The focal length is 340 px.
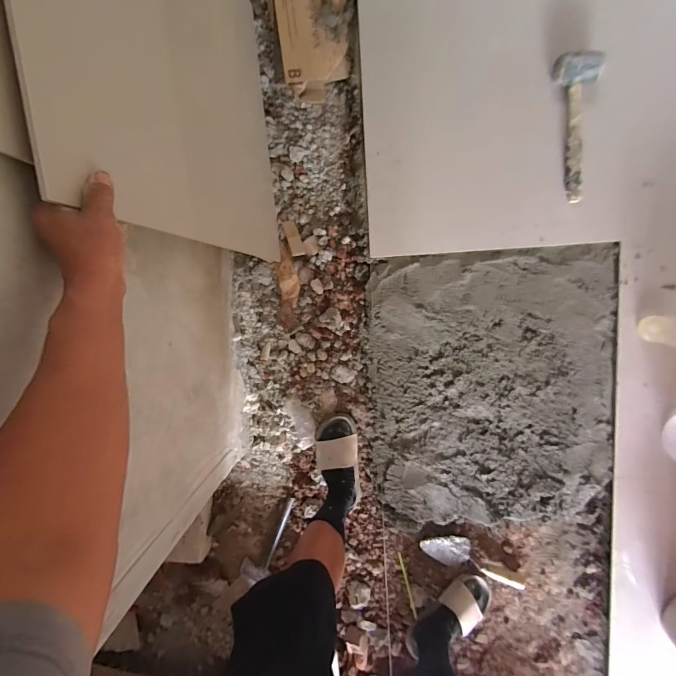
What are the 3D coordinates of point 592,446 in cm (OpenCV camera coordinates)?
(64.4, 27.4, 85.7)

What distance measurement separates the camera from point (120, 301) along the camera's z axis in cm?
32.1

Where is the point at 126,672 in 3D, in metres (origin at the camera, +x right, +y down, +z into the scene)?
(-0.637, 1.005, 1.019)

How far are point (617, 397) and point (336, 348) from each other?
73.5cm

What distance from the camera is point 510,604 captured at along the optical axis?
935 millimetres

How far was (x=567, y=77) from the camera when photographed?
28.98 inches

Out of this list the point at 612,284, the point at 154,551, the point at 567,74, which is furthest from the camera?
the point at 612,284

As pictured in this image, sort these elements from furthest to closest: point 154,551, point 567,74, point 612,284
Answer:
point 612,284
point 567,74
point 154,551

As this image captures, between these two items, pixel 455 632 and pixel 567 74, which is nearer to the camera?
pixel 567 74

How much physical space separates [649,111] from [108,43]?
1.22 meters

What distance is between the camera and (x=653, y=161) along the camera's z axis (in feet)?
2.56

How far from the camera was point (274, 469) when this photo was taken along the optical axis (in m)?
0.94

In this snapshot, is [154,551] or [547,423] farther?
[547,423]

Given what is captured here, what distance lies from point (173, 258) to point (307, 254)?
1.227 ft

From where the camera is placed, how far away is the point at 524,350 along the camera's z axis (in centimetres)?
85.6

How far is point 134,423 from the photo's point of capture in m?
0.45

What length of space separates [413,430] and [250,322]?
0.51 metres

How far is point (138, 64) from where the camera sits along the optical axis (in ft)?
2.54

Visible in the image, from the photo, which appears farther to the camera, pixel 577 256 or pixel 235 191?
pixel 235 191

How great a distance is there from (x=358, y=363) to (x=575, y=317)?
54.4 cm

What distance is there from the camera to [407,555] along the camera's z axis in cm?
95.8

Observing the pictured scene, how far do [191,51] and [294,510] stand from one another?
1.21 metres

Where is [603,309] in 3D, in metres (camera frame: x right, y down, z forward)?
(0.651, -0.070, 0.832)
